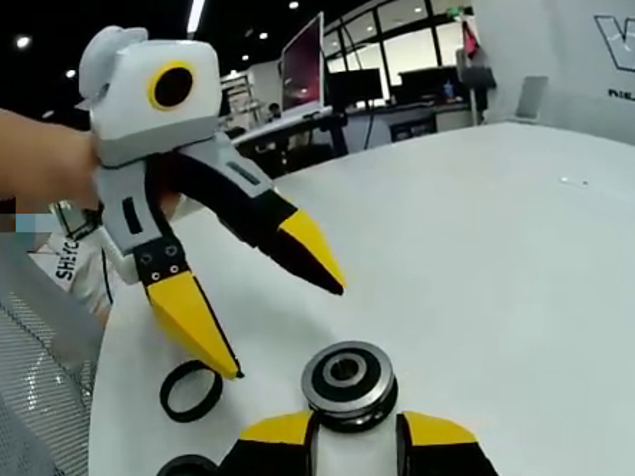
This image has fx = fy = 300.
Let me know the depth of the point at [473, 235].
24.2 centimetres

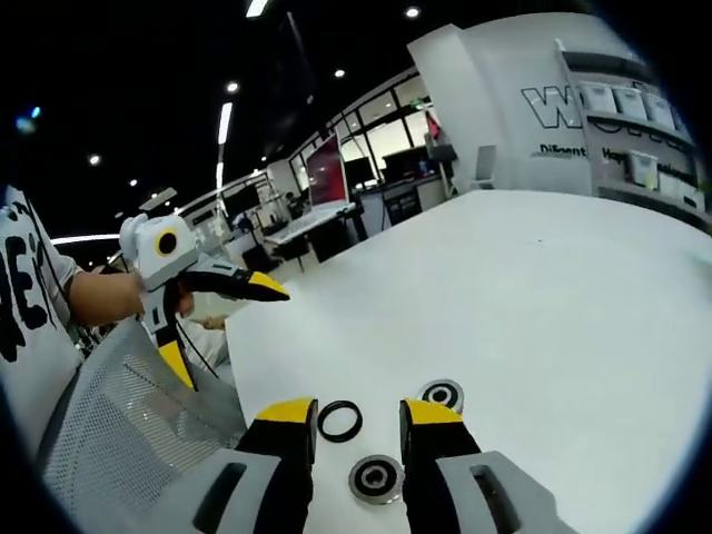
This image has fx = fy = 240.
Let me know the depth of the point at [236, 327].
46.7 centimetres

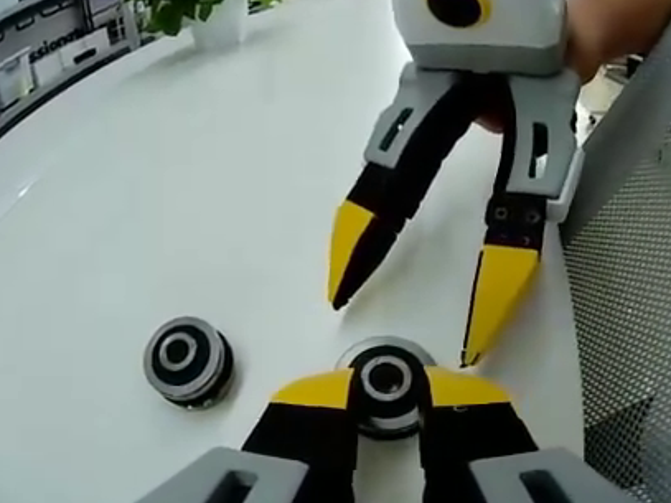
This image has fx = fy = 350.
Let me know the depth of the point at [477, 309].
12.0 centimetres

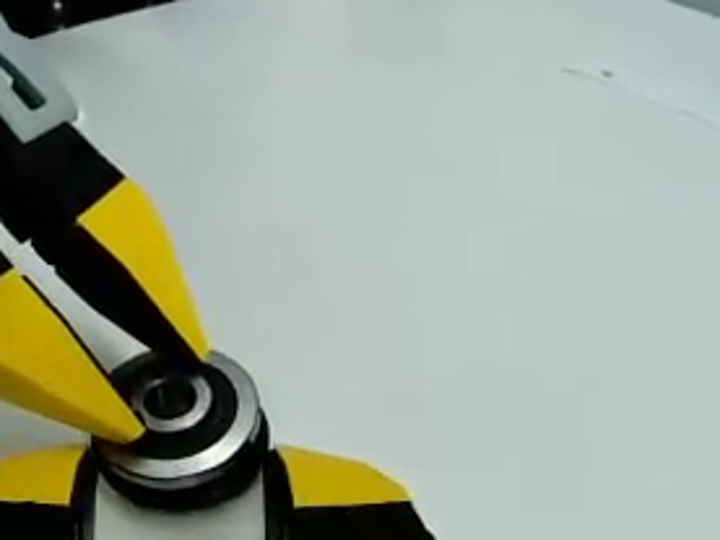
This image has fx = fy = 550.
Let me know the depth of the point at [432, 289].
19.5 centimetres

